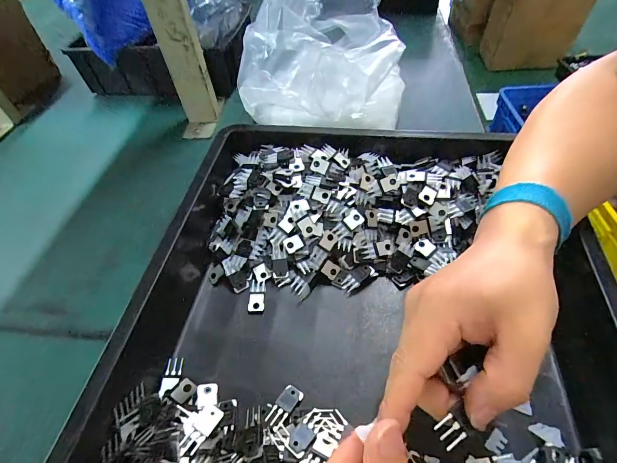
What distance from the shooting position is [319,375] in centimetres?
29.2

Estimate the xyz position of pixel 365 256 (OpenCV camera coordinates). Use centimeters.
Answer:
(5.8, 2.6, 34.0)

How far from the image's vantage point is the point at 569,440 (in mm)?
247

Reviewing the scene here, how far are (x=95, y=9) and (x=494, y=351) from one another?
2.331 feet

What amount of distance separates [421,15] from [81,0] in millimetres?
702

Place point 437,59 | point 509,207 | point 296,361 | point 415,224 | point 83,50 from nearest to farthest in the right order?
1. point 509,207
2. point 296,361
3. point 415,224
4. point 83,50
5. point 437,59

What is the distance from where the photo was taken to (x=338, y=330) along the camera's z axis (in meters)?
0.314

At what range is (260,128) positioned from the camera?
1.338 ft

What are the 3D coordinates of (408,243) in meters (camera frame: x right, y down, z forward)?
(0.102, 0.012, 0.344)

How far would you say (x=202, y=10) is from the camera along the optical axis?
576 mm

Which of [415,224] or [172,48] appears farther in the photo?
[172,48]

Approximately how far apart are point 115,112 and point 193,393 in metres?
0.533

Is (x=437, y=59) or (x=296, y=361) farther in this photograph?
(x=437, y=59)

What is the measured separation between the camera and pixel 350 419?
26.8 centimetres

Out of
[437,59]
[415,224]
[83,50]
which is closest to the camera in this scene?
[415,224]

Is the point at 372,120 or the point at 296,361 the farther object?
the point at 372,120

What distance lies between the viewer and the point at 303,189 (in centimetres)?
35.2

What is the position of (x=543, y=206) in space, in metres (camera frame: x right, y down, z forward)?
(0.155, -0.016, 0.222)

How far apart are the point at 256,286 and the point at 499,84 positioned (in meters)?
2.233

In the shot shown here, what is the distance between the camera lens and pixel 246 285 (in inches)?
13.77

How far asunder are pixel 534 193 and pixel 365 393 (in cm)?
19.9

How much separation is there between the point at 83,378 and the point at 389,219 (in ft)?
1.068

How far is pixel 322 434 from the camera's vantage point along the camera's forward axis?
257 mm
